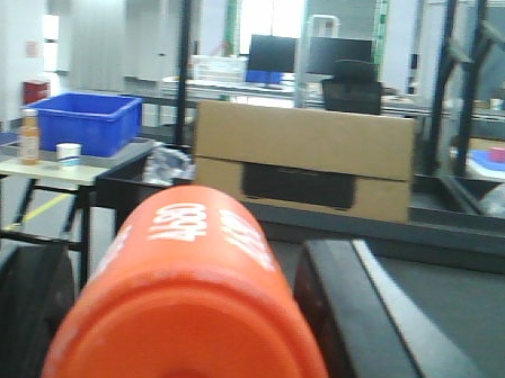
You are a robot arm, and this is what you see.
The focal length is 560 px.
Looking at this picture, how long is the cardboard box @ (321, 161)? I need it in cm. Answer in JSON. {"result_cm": 43.9}
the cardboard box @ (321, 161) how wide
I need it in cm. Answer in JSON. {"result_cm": 20.7}
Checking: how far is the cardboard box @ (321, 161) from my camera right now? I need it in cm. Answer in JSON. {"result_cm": 115.2}
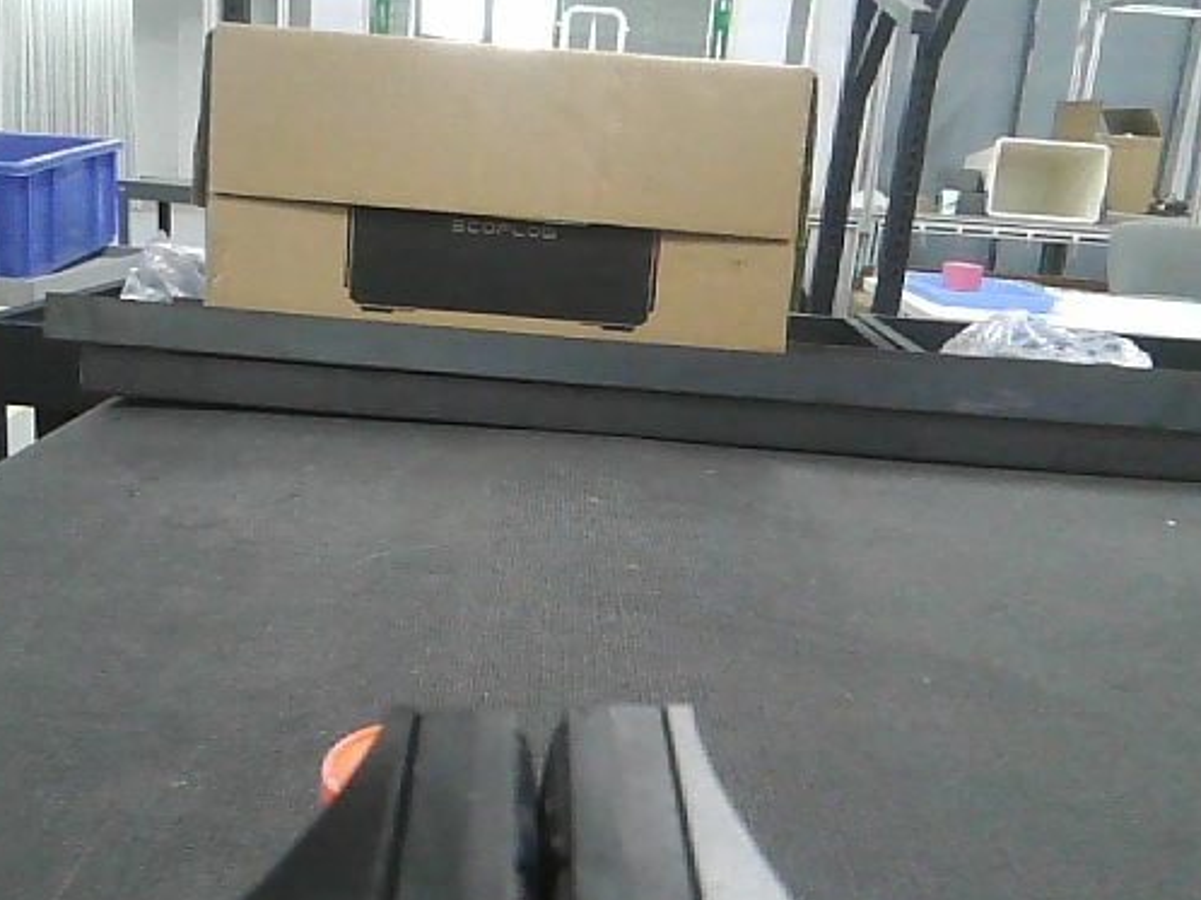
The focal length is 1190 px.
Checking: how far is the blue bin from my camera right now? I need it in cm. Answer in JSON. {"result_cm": 140.3}
